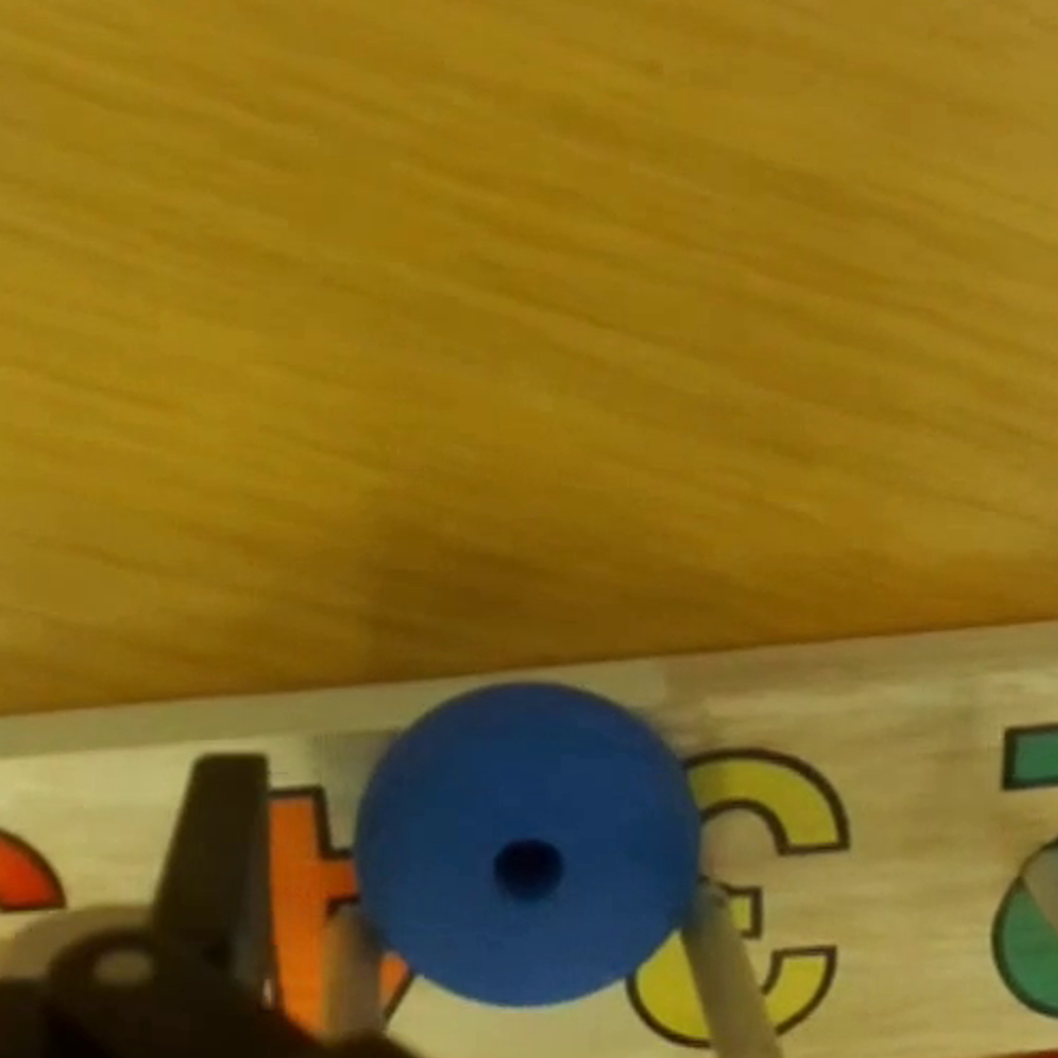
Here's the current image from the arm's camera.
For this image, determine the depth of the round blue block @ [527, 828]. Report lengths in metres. 0.170 m from the camera.
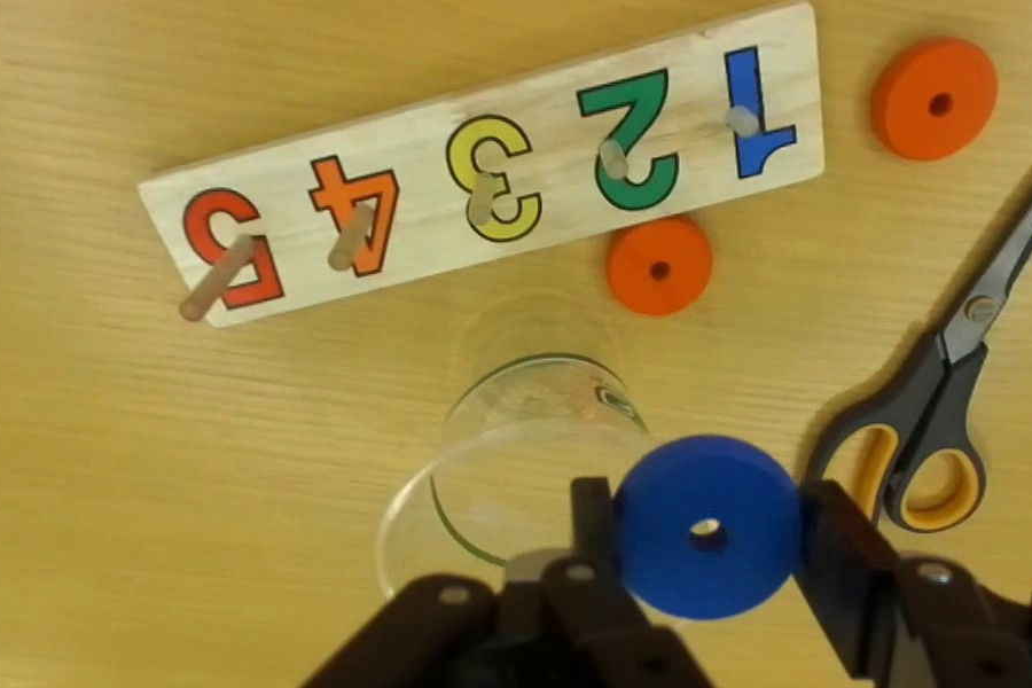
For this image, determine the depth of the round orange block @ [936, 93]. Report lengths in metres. 0.260 m from the camera.
